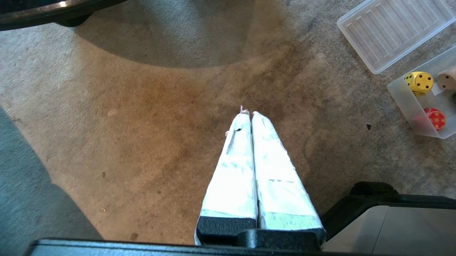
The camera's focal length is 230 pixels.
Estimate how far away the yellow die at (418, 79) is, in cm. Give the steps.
Actual size: about 6.2 cm
Endpoints: (414, 72), (426, 93)
Size in the image = sqrt((426 - 414)^2 + (93 - 72)^2) = 24 px
Distance = focal length * actual size / size in the image = 230 * 6.2 / 24 = 59.4 cm
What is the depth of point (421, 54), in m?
0.634
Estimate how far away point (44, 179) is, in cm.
63.9
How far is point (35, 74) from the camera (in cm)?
65.2
